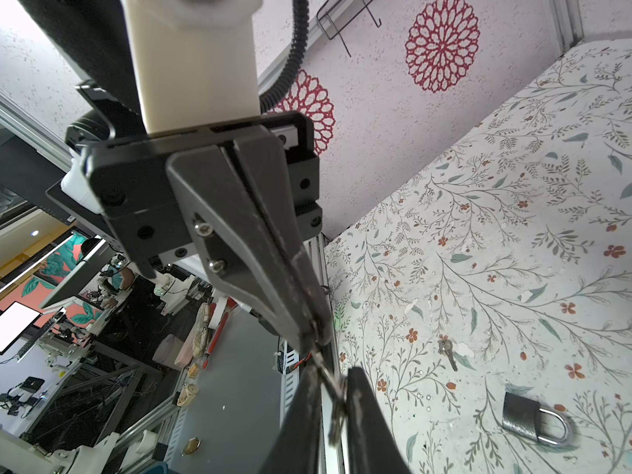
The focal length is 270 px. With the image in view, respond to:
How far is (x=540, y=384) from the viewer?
0.251 m

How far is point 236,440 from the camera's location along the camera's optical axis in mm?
503

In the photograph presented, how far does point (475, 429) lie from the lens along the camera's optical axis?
0.268m

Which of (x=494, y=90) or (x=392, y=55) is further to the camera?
(x=494, y=90)

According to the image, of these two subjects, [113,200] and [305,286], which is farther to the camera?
[113,200]

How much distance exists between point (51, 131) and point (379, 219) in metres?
0.738

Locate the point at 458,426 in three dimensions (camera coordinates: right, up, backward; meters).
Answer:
(0.155, -0.191, -0.279)

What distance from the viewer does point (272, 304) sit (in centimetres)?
8.8

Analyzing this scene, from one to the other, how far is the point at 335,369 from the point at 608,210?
0.424m

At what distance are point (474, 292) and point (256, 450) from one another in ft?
1.382

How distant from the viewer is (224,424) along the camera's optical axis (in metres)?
0.554

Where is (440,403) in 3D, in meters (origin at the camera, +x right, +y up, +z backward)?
(0.147, -0.183, -0.305)

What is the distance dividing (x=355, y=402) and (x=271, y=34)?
0.640 meters

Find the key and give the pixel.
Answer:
(335,410)

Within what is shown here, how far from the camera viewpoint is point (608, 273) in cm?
26.2

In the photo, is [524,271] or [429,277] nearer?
[524,271]

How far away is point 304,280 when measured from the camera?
0.278 feet

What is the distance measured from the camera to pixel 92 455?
77.4 cm
